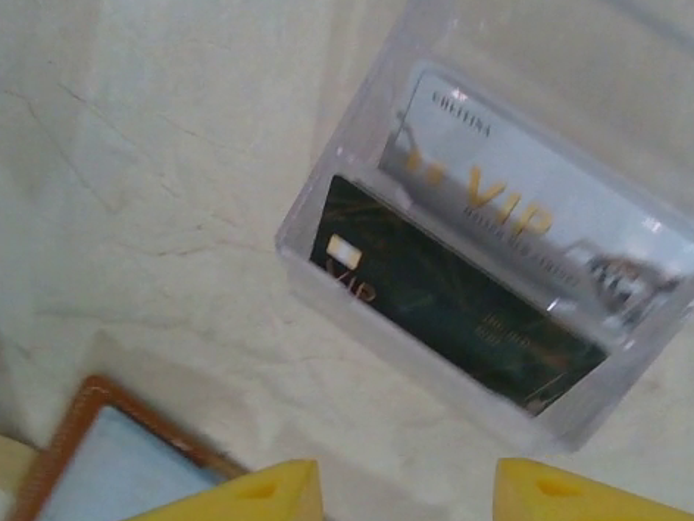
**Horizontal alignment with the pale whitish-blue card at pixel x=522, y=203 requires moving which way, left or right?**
right

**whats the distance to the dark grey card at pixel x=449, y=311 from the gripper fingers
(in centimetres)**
8.2 cm

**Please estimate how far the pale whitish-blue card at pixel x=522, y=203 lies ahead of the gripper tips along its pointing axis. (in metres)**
0.081 m

